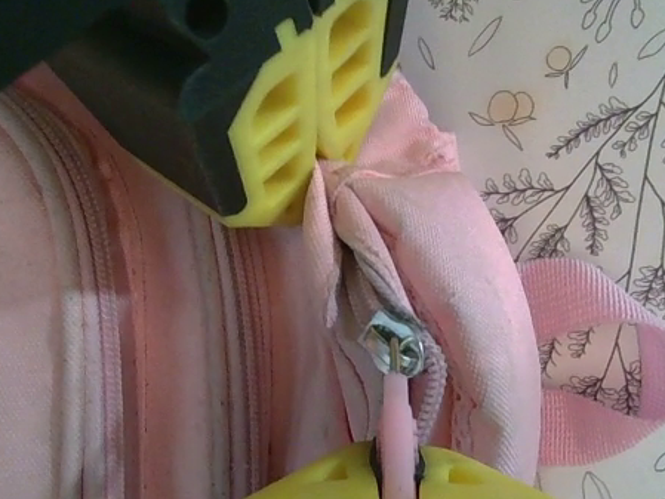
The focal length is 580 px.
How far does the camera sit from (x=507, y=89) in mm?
169

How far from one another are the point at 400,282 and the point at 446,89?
3.19 inches

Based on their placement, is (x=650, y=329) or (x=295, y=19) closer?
(x=295, y=19)

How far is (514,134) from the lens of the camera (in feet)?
0.554

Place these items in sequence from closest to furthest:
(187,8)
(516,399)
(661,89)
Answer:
(187,8) < (516,399) < (661,89)

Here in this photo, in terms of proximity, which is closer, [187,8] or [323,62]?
[187,8]

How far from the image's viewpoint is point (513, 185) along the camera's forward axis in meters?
0.170

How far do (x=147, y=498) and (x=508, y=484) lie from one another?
0.391 ft

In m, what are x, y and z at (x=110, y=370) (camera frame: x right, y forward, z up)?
(-0.058, 0.157, -0.032)

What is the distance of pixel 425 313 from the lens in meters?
0.123

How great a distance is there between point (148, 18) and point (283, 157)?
39 millimetres

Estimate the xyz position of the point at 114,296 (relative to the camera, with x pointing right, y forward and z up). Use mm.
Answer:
(-57, 158, -13)

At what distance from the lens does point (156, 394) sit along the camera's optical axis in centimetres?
15.9

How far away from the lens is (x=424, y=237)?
124mm

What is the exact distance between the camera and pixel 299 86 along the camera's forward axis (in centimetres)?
9.5

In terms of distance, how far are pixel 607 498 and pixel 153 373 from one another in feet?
0.452

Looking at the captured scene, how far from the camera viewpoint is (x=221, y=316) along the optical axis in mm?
155

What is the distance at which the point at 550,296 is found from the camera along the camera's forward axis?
16.0cm

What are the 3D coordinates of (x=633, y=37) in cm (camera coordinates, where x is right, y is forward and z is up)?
(8.3, 15.2, 5.8)

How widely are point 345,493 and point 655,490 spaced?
13.1 centimetres

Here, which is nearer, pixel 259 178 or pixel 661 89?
pixel 259 178

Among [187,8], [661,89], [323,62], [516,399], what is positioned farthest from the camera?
[661,89]

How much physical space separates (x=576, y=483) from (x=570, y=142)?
0.103 m
